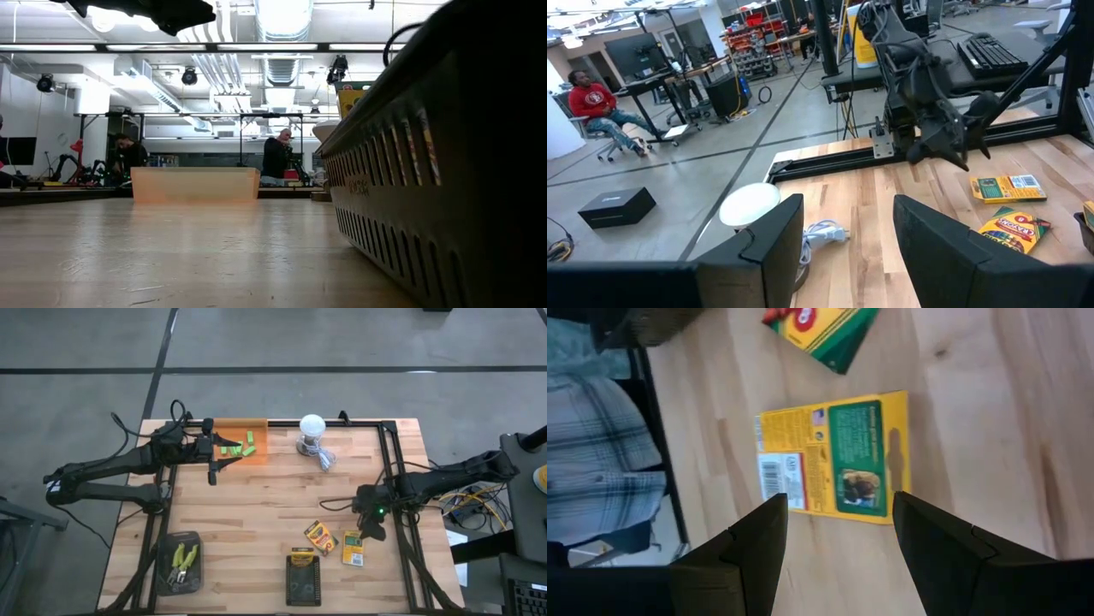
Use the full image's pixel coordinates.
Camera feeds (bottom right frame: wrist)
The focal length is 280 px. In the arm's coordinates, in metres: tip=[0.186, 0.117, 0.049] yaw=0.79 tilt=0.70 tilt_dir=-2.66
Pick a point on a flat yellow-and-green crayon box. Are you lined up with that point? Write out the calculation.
Flat yellow-and-green crayon box: at (833, 456)
Where the gripper would land if lowered straight down: (895, 488)
Error right in the picture ~ -0.040 m
Error up in the picture ~ 0.011 m
Picture right, in the arm's axes = (cos(yaw), sin(yaw)) = (cos(0.79), sin(0.79)) = (0.704, 0.710)
Picture up, in the arm's axes = (-sin(yaw), cos(yaw)) = (-0.710, 0.704)
Move = error right * picture right + error up * picture up = -0.040 * (0.704, 0.710) + 0.011 * (-0.710, 0.704) = (-0.036, -0.021) m
New position = tip + move = (0.186, 0.117) + (-0.036, -0.021) = (0.150, 0.096) m
Distance to move = sqrt((-0.036)**2 + (-0.021)**2) = 0.042 m
Lined up (within 0.02 m)? 0.042 >= 0.02, so no
